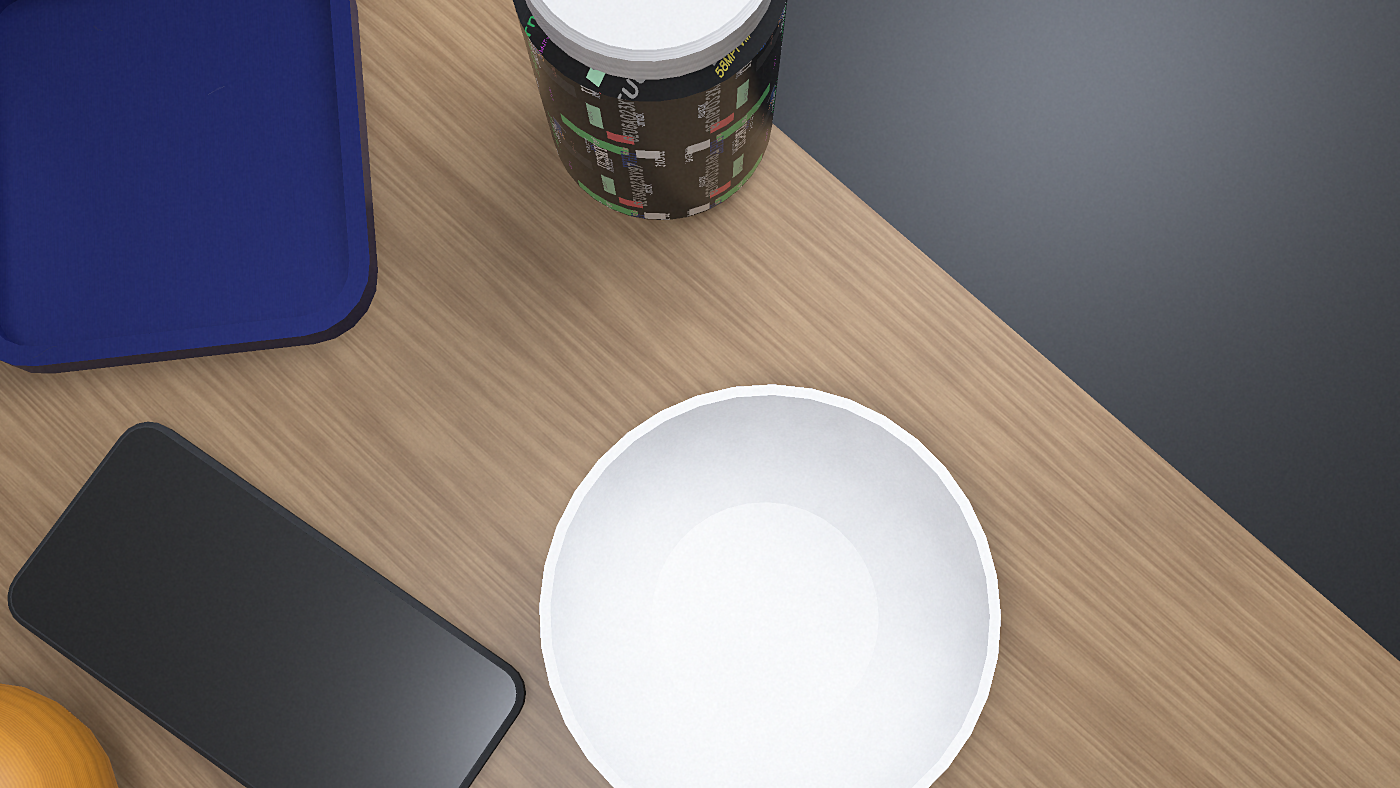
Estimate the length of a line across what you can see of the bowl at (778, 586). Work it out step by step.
True span ≈ 12.5 cm
Opposite edges: (542, 586), (997, 586)
Span in the image = 997 − 542 = 455 px
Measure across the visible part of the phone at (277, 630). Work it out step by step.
True span ≈ 7.0 cm
Opposite edges: (195, 749), (337, 545)
Span in the image = √((337 − 195)² + (749 − 545)²) = 249 px
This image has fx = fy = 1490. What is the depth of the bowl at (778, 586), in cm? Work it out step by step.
Distance = focal length × true span ÷ span in the image = 1490 × 12.5 ÷ 455 = 40.9 cm
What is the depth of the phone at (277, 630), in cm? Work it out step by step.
Distance = focal length × true span ÷ span in the image = 1490 × 7.0 ÷ 249 = 41.9 cm
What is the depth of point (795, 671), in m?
0.436
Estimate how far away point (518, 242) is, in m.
0.465
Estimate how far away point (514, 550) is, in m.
0.447
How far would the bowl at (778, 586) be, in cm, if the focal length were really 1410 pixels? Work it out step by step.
Distance = focal length × true span ÷ span in the image = 1410 × 12.5 ÷ 455 = 38.7 cm
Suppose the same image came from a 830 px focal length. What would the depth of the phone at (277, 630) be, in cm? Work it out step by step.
Distance = focal length × true span ÷ span in the image = 830 × 7.0 ÷ 249 = 23.3 cm
